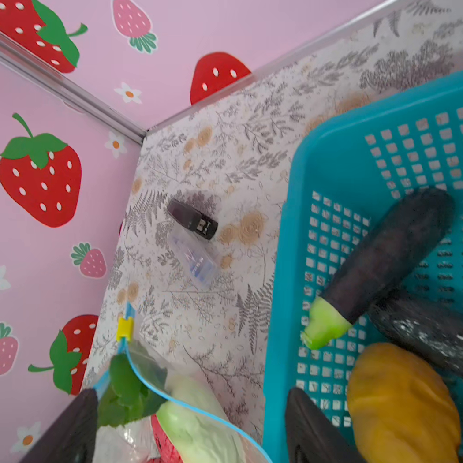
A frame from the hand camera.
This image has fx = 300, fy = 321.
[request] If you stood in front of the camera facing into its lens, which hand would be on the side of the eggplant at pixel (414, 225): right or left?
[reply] left
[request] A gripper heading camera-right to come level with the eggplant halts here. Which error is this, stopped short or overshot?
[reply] stopped short
